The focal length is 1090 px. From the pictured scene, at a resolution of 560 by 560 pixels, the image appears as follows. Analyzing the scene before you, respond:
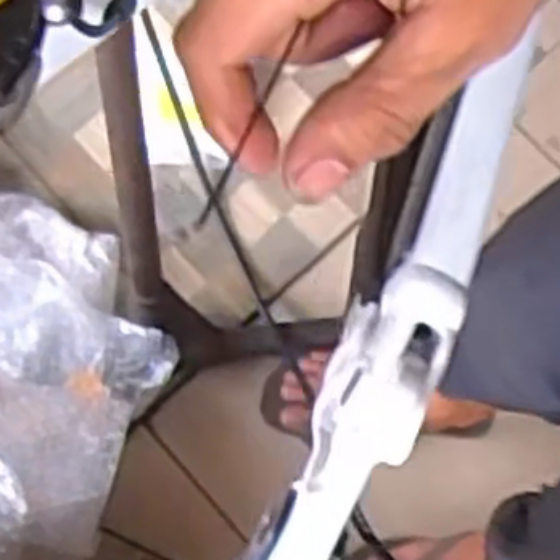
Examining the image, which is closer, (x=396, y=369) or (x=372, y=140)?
(x=372, y=140)

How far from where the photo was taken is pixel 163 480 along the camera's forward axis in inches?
50.42

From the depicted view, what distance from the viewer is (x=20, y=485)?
3.789 ft

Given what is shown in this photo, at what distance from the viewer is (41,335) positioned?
123.4cm

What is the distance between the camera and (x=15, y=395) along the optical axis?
3.970 ft

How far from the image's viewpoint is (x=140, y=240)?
115.4 centimetres

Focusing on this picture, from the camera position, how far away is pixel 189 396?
129.2 cm

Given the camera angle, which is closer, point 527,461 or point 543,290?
point 543,290

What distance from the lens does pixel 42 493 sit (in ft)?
3.790

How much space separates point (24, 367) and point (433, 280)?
0.958 m

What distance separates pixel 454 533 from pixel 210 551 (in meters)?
0.279

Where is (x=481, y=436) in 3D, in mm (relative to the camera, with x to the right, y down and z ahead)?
(233, 182, 1321)

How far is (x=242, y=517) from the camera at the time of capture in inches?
51.08

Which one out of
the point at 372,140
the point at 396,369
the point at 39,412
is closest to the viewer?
the point at 372,140

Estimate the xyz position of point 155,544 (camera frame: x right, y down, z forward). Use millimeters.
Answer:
(-145, 304, 1262)

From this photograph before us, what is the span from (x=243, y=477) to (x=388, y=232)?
0.956 m

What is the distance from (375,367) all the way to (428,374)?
0.016 metres

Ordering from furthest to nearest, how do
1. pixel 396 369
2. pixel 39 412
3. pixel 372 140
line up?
pixel 39 412 → pixel 396 369 → pixel 372 140

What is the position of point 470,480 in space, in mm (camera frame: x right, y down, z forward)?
(216, 229, 1301)

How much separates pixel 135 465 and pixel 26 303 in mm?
230

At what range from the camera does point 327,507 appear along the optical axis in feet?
1.060

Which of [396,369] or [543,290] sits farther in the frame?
[543,290]

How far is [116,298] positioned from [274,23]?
1060 mm
